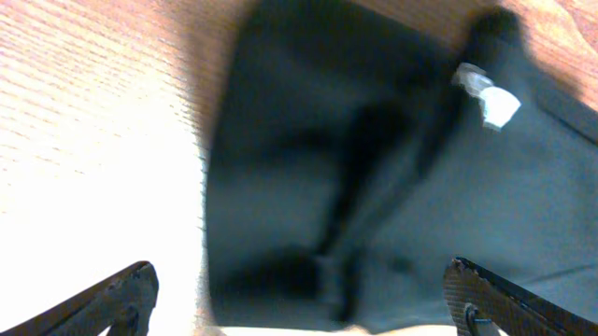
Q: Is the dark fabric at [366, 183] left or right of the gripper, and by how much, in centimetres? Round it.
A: Estimate: 4 centimetres to the right.
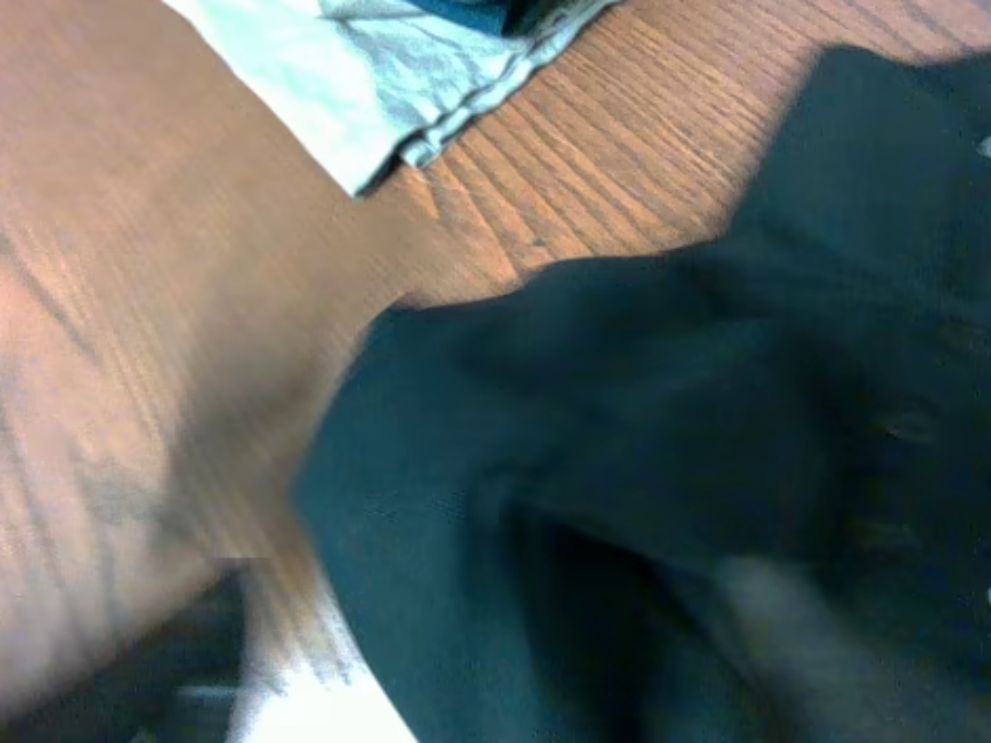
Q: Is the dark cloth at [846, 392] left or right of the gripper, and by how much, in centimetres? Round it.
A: Estimate: 12 centimetres to the right.
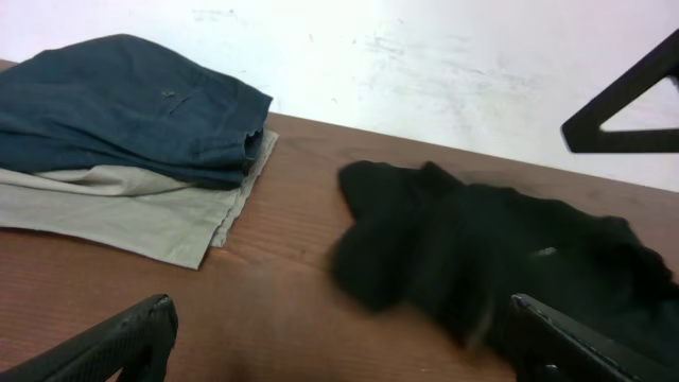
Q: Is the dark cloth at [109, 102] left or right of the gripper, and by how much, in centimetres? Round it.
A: Estimate: 22 centimetres to the left.
